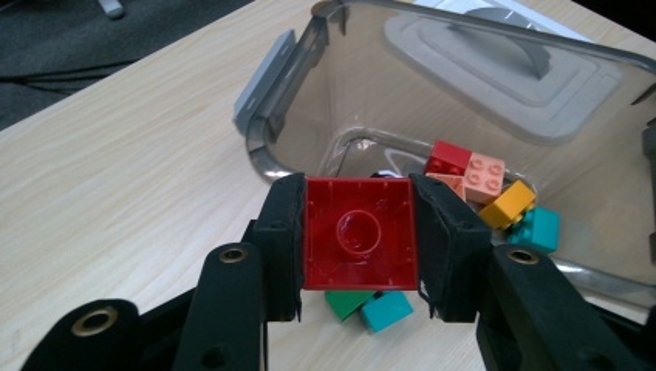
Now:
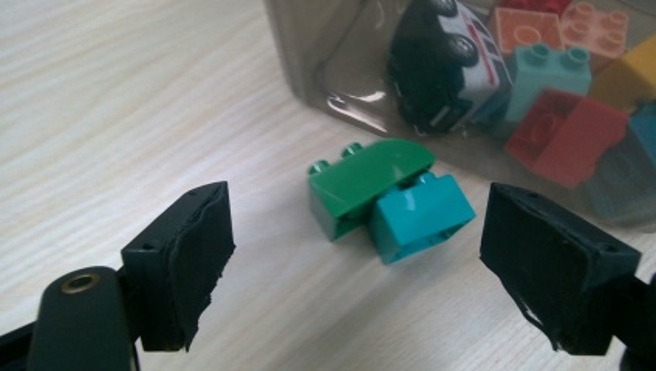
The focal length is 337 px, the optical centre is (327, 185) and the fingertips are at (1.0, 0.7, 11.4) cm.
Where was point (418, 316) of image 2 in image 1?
[390, 364]
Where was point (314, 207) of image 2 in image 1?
[328, 304]
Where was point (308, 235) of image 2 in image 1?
[326, 321]
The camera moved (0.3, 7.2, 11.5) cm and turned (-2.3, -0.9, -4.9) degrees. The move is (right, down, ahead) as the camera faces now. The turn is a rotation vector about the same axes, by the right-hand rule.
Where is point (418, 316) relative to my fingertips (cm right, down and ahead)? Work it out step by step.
In image 1: (390, 364)
Lens distortion: small
Corrected for the turn = (390, 364) rotated by (2.3, 0.9, 4.9) degrees = (379, 352)
Parallax in x = 379 - 418 = -39 px
Pixels from centre = 379 - 327 = 52 px
Depth = (focal length * move right - pixels from centre * move ahead) / parallax = (337 * 0.3 - 52 * 11.5) / (-39) = (101.1 - 598) / (-39) = -496.9 / (-39) = 12.7 cm
Right of the camera = (x - centre x) * depth / focal length = (418 - 327) * 12.7 / 337 = 3.4 cm
Down from the camera = (y - centre y) * depth / focal length = (316 - 185) * 12.7 / 337 = 4.9 cm
From the fingertips = (right, down, depth) - fingertips = (3.4, 4.9, 12.7) - (1.0, 0.7, 11.4) = (2.4, 4.2, 1.3) cm
Between the fingers? no
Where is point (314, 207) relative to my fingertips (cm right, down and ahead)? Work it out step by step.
In image 1: (328, 304)
Lens distortion: small
Corrected for the turn = (328, 304) rotated by (2.3, 0.9, 4.9) degrees = (324, 289)
Parallax in y = 289 - 207 = 82 px
Pixels from centre = 289 - 185 = 104 px
Depth = (focal length * move down - pixels from centre * move ahead) / parallax = (337 * 7.2 - 104 * 11.5) / 82 = (2426.4 - 1196) / 82 = 1230.4 / 82 = 15.0 cm
Right of the camera = (x - centre x) * depth / focal length = (314 - 327) * 15.0 / 337 = -0.6 cm
Down from the camera = (y - centre y) * depth / focal length = (207 - 185) * 15.0 / 337 = 1.0 cm
From the fingertips = (right, down, depth) - fingertips = (-0.6, 1.0, 15.0) - (1.0, 0.7, 11.4) = (-1.6, 0.3, 3.6) cm
Between the fingers? no
